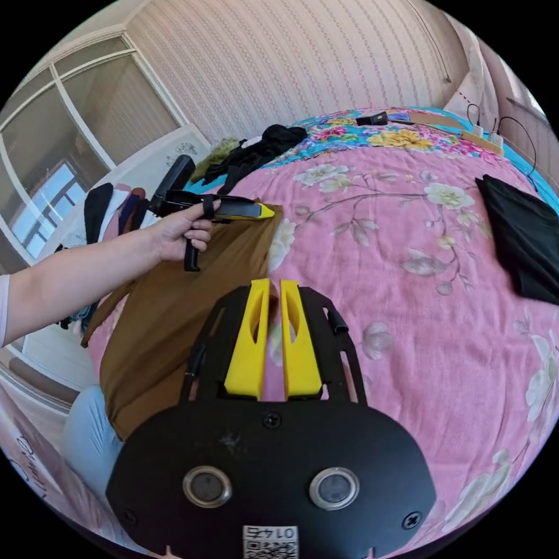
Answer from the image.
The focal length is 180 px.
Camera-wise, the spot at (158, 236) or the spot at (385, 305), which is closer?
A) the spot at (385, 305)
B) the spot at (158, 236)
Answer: A)
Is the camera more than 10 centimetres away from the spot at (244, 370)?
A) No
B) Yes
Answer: A)
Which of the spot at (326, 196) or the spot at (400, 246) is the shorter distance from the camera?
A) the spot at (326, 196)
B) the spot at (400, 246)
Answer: B)
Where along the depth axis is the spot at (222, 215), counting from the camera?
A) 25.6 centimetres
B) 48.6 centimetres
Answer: A)
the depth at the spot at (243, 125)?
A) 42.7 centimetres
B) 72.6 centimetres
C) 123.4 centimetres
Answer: C)
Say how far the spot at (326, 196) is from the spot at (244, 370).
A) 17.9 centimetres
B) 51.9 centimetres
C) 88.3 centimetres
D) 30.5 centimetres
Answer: D)
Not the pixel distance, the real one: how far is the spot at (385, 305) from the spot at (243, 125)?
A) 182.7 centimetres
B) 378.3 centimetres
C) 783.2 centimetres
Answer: A)
